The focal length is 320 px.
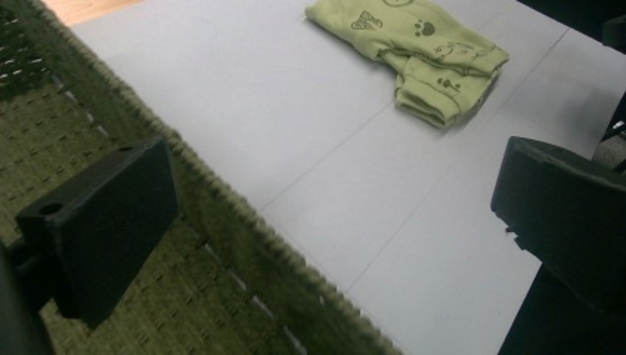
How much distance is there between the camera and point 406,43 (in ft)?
1.17

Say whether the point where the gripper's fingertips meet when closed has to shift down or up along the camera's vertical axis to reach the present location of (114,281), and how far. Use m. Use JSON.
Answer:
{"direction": "down", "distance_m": 0.026}

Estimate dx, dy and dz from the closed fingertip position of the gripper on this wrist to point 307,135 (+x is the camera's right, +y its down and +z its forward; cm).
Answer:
(-1.0, -3.6, 20.1)

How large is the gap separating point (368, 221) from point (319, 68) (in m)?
0.19

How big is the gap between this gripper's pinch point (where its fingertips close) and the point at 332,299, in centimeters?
5.1

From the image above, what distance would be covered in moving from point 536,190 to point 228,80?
0.31m

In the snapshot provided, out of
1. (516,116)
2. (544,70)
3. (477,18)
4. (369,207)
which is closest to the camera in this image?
(369,207)

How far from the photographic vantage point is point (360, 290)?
23.8cm

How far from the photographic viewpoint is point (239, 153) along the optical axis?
0.936 ft

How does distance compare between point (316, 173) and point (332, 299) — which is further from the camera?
point (316, 173)

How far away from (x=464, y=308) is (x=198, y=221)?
20.6 cm

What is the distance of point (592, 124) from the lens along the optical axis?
382 mm

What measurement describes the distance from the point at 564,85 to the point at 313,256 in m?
0.41

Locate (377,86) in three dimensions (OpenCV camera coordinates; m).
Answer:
(0.072, -0.103, 0.361)

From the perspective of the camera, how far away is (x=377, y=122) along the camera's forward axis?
33.2cm

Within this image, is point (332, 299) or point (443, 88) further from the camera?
point (443, 88)

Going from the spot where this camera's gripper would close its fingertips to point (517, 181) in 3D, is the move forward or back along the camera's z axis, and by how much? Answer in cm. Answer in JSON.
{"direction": "back", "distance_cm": 3.0}

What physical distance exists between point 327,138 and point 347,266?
0.409 ft

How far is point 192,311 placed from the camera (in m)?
0.21

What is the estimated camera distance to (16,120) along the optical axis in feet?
0.88

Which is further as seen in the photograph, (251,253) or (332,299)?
(251,253)

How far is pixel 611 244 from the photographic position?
0.06 metres

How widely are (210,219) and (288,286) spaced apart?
62 mm

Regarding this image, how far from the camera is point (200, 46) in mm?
352

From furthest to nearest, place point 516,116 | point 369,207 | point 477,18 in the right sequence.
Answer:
point 477,18
point 516,116
point 369,207

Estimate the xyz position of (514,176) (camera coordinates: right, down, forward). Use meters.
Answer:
(0.049, 0.000, 0.078)

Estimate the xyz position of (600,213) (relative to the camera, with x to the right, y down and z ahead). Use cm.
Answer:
(5.6, 0.7, 6.2)
